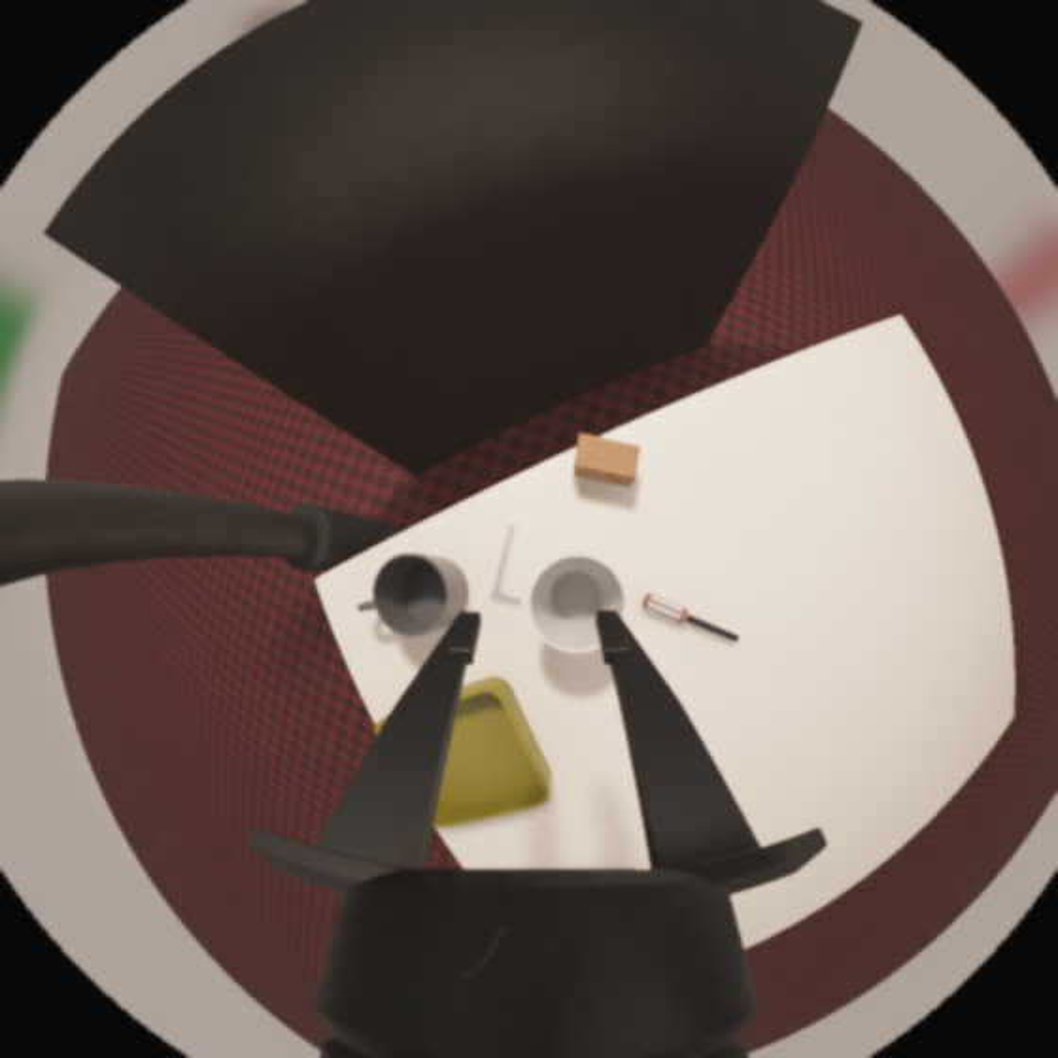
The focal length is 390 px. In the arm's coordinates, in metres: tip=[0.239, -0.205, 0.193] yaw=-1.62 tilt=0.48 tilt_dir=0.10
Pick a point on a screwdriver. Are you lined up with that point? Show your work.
Screwdriver: at (681, 614)
Going straight down, the gripper lands at: (557, 587)
Offset right in the image ≈ 0.135 m
Offset up in the image ≈ -0.032 m
Image right, in the arm's axes = (cos(yaw), sin(yaw)) = (cos(-1.62), sin(-1.62)) = (-0.049, -0.999)
Image up, in the arm's axes = (-sin(yaw), cos(yaw)) = (0.999, -0.049)
Move = offset right * image right + offset up * image up = 0.135 * (-0.049, -0.999) + (-0.032) * (0.999, -0.049) = (-0.039, -0.133) m
New position = tip + move = (0.239, -0.205) + (-0.039, -0.133) = (0.200, -0.338) m
Length of the move = sqrt((-0.039)^2 + (-0.133)^2) = 0.139 m
Lined up (within 0.02 m)? 0.139 >= 0.02, so no
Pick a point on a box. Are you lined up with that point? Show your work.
Box: at (605, 460)
Going straight down, the gripper lands at: (557, 587)
Offset right in the image ≈ 0.053 m
Offset up in the image ≈ 0.131 m
Image right, in the arm's axes = (cos(yaw), sin(yaw)) = (cos(-1.62), sin(-1.62)) = (-0.049, -0.999)
Image up, in the arm's axes = (-sin(yaw), cos(yaw)) = (0.999, -0.049)
Move = offset right * image right + offset up * image up = 0.053 * (-0.049, -0.999) + 0.131 * (0.999, -0.049) = (0.128, -0.059) m
New position = tip + move = (0.239, -0.205) + (0.128, -0.059) = (0.367, -0.264) m
Length of the move = sqrt(0.128^2 + (-0.059)^2) = 0.141 m
Lined up (within 0.02 m)? 0.141 >= 0.02, so no
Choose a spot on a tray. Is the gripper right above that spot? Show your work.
Tray: at (490, 758)
Going straight down, the gripper lands at: (557, 587)
Offset right in the image ≈ -0.080 m
Offset up in the image ≈ -0.210 m
Image right, in the arm's axes = (cos(yaw), sin(yaw)) = (cos(-1.62), sin(-1.62)) = (-0.049, -0.999)
Image up, in the arm's axes = (-sin(yaw), cos(yaw)) = (0.999, -0.049)
Move = offset right * image right + offset up * image up = -0.080 * (-0.049, -0.999) + (-0.210) * (0.999, -0.049) = (-0.206, 0.090) m
New position = tip + move = (0.239, -0.205) + (-0.206, 0.090) = (0.033, -0.115) m
Length of the move = sqrt((-0.206)^2 + 0.090^2) = 0.225 m
Lined up (within 0.02 m)? 0.225 >= 0.02, so no
